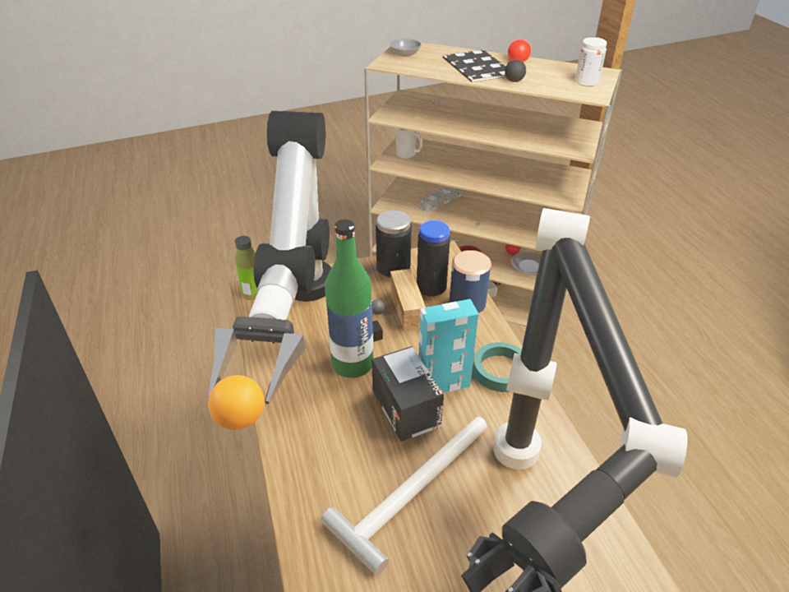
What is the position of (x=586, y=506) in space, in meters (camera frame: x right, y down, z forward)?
(0.196, 0.215, 0.648)

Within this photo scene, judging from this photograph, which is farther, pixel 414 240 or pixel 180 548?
pixel 414 240

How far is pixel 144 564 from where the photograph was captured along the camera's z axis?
1.568 metres

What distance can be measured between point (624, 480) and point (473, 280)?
57.8 centimetres

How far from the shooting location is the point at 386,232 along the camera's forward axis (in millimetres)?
1267

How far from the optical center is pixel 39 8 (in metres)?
3.139

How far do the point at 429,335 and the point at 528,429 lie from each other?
0.206 m

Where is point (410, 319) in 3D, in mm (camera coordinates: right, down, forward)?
(30, 44, 1201)

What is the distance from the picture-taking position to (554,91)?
1.924 m

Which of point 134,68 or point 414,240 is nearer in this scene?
point 414,240

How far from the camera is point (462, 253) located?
1.224m

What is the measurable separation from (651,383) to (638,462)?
1724 millimetres

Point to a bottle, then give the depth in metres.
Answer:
(349, 307), 1.020 metres

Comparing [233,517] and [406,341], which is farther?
[233,517]

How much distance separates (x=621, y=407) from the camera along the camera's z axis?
71.6 centimetres

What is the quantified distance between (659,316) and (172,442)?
1.878 m

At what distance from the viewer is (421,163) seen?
7.662ft

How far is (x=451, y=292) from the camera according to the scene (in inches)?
48.88
